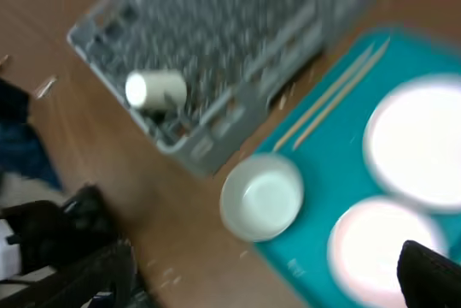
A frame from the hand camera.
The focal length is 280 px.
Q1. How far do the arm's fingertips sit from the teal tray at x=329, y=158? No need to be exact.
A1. 35 cm

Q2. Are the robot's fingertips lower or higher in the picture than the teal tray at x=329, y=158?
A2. lower

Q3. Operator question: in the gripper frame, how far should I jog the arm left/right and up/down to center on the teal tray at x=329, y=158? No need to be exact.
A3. right 10 cm, down 12 cm

